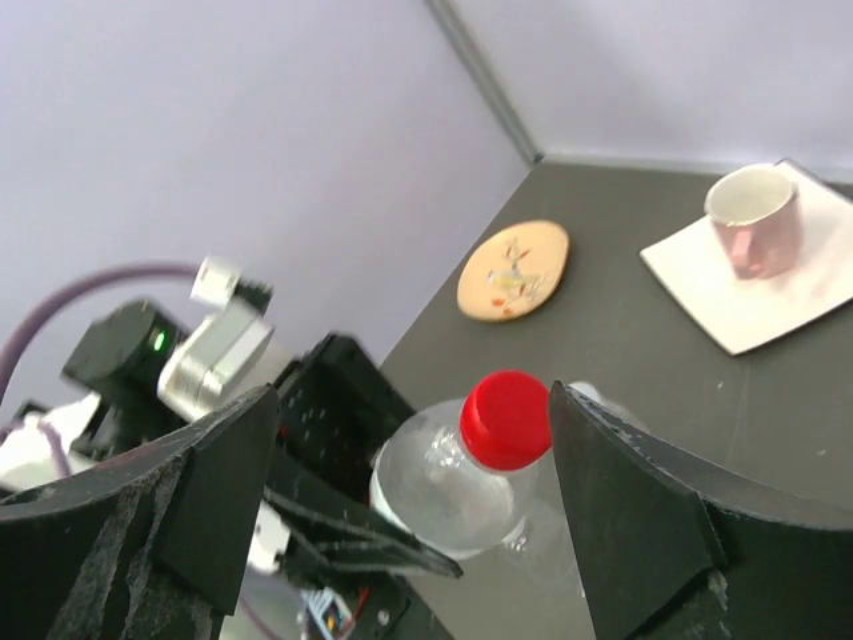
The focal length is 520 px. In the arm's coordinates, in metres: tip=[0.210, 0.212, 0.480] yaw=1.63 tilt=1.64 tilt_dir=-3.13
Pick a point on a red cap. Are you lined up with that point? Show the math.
Red cap: at (508, 419)
Where the gripper would land, going straight down: (467, 443)
Offset right in the picture ≈ 0.014 m
Offset up in the picture ≈ 0.004 m
Picture right, in the arm's axes = (cos(yaw), sin(yaw)) = (cos(1.63), sin(1.63)) = (-0.059, 0.998)
Picture up, in the arm's axes = (-sin(yaw), cos(yaw)) = (-0.998, -0.059)
Move = offset right × picture right + offset up × picture up = 0.014 × (-0.059, 0.998) + 0.004 × (-0.998, -0.059) = (-0.005, 0.014) m
Target = tip + move = (0.210, 0.212) + (-0.005, 0.014) = (0.205, 0.226) m
Distance to move = √((-0.005)² + 0.014²) = 0.015 m
Lined up (within 0.02 m)? 0.015 < 0.02, so yes
